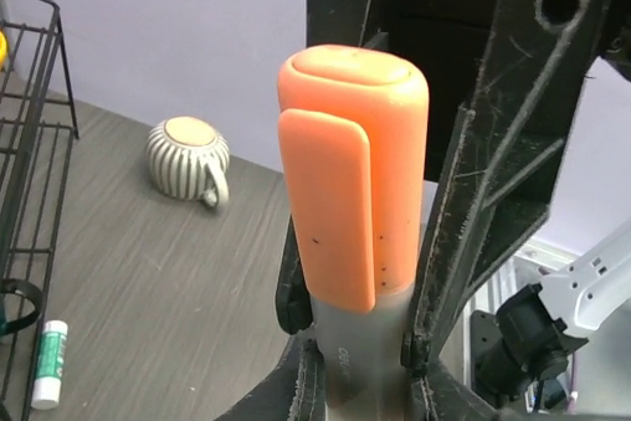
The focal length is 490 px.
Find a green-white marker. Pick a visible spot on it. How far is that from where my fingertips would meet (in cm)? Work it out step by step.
Where the fingertips would meet: at (367, 343), depth: about 14.9 cm
Green-white marker: at (56, 330), depth: about 44.1 cm
Ahead = object depth - fingertip depth = 44.1 - 14.9 = 29.2 cm
Right of the fingertips: about -29.1 cm
Down from the fingertips: about 2.5 cm
Total distance = sqrt(ahead^2 + right^2 + down^2) = sqrt(29.2^2 + (-29.1)^2 + 2.5^2) = 41.3 cm
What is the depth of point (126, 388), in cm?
44.8
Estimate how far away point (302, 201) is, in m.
0.08
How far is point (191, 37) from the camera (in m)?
0.65
